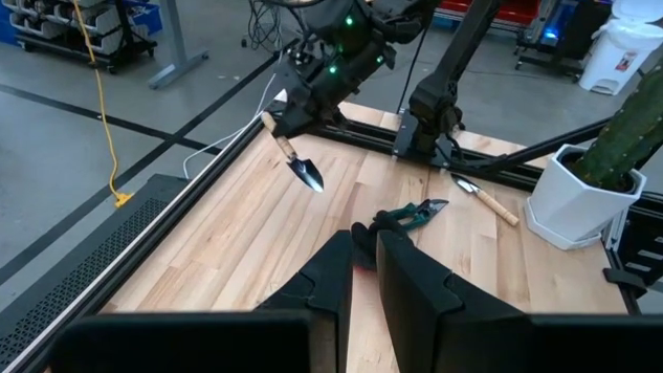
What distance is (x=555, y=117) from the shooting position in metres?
2.762

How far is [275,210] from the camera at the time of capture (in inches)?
24.07

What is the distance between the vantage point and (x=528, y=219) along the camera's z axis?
2.074 ft

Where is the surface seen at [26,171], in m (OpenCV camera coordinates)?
(-1.654, -0.082, 1.838)

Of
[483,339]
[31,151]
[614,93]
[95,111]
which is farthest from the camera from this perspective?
[614,93]

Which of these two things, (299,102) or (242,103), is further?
(242,103)

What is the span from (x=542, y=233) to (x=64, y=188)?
2133 millimetres

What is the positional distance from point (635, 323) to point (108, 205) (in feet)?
6.694

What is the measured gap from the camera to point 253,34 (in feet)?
10.807

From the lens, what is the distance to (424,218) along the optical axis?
61.3 centimetres

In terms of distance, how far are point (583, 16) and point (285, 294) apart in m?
4.184

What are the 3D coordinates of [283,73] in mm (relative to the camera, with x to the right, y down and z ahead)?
(-64, -150, 455)

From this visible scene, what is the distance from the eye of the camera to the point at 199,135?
2.215 meters

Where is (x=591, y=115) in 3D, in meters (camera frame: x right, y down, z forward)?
(2.217, -0.604, 2.848)

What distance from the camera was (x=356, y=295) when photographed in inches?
19.63

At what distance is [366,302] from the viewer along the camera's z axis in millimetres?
493

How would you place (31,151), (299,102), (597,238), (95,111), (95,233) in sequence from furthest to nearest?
(95,111)
(31,151)
(95,233)
(597,238)
(299,102)

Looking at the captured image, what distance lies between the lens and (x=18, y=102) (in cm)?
229.8

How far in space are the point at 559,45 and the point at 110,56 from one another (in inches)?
160.80

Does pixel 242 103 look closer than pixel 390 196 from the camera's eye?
No

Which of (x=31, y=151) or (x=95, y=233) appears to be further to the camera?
(x=31, y=151)

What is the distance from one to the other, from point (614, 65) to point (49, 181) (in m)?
4.269

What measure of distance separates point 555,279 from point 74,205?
2011mm
